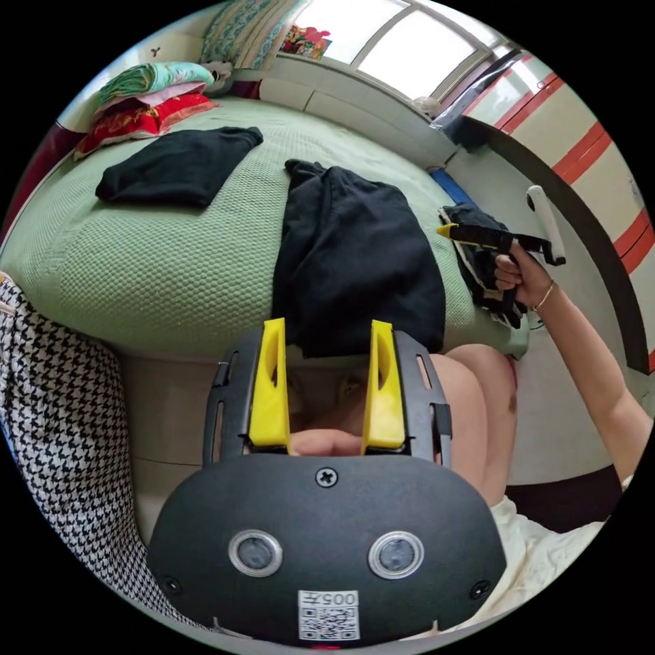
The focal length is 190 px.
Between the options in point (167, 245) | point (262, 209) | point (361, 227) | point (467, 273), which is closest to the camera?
point (167, 245)

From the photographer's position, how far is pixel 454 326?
342 mm

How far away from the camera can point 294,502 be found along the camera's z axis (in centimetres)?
4.0

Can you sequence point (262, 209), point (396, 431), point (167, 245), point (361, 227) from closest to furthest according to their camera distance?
point (396, 431) < point (167, 245) < point (262, 209) < point (361, 227)

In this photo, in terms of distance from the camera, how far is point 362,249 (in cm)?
25.9

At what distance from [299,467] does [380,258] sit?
0.276 meters

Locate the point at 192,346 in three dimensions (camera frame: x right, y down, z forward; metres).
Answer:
(-0.165, 0.015, 0.192)

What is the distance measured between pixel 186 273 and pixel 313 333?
16.3 cm

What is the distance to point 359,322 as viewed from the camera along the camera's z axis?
246mm

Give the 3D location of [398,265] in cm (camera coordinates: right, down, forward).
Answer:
(10.6, -10.6, 27.4)

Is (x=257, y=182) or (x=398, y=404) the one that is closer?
(x=398, y=404)

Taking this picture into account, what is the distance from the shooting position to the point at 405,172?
2.295 feet

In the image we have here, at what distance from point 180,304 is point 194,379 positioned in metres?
0.438

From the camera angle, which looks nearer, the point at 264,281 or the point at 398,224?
the point at 264,281

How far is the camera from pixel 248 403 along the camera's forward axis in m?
0.072

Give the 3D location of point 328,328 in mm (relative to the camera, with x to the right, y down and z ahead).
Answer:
(-2, -6, 234)

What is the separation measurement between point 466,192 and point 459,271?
1.385 m

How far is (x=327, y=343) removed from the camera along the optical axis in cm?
23.6

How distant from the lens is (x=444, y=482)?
0.043 meters

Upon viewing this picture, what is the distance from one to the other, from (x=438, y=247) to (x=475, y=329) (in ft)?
0.741

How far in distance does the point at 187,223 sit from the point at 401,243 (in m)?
0.321

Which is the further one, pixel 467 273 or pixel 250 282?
pixel 467 273

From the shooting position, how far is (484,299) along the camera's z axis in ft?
1.202
